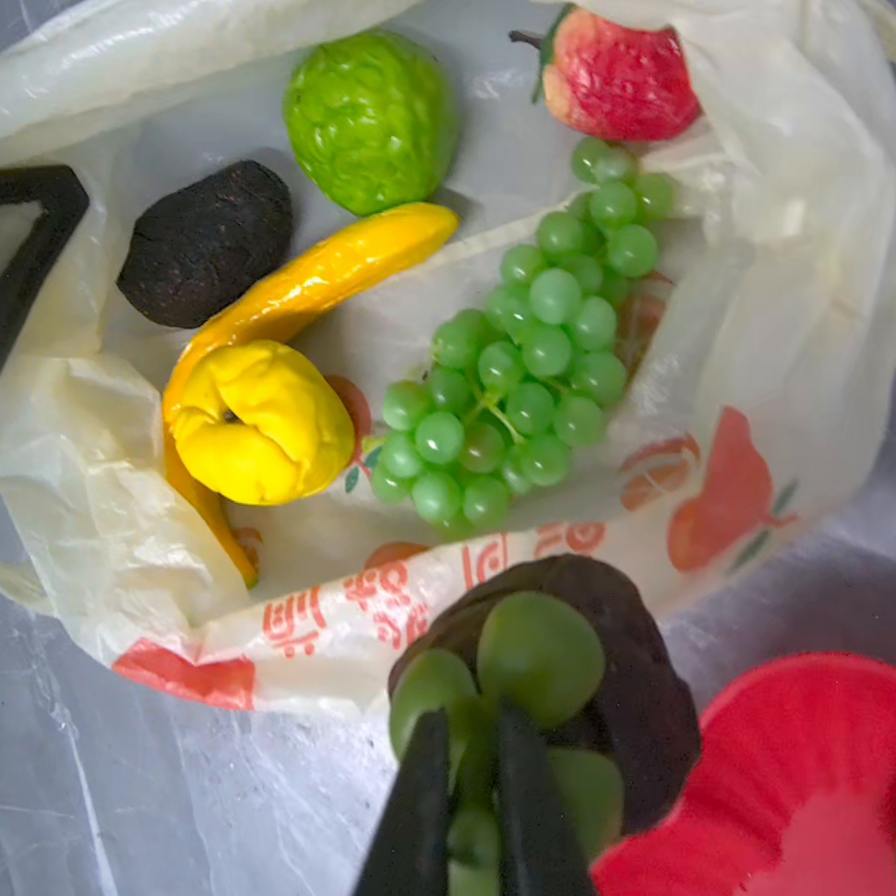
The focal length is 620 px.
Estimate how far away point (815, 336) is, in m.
0.17
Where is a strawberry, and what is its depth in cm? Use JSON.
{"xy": [615, 88], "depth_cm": 25.6}
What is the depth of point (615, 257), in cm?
23.9
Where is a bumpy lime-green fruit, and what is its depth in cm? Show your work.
Pixel: (371, 120)
Opposite edges: (290, 144), (453, 100)
Apparent span = sqrt((453 - 290)^2 + (144 - 100)^2) = 169 px
Real span ≈ 7.3 cm
Distance from the camera = focal length * real span / apparent span = 620 * 7.3 / 169 = 26.8 cm
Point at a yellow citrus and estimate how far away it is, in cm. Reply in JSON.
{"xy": [260, 422], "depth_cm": 23.7}
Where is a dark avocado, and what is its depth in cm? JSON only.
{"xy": [203, 244], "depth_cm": 27.4}
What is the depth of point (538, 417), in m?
0.23
